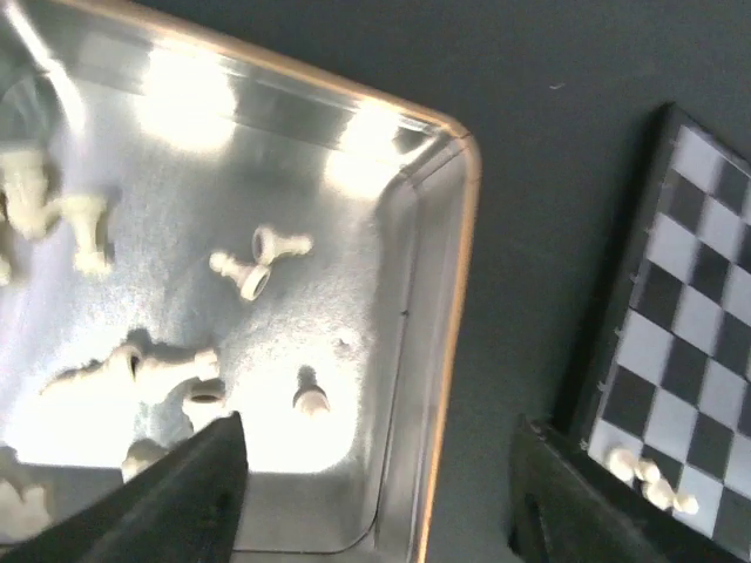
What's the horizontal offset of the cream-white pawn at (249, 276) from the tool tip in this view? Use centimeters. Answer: Estimate: 6 centimetres to the left.
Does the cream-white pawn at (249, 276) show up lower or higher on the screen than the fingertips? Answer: The cream-white pawn at (249, 276) is higher in the image.
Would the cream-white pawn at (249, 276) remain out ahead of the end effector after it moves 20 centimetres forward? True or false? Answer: false
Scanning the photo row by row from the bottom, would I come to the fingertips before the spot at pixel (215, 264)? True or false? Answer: True.
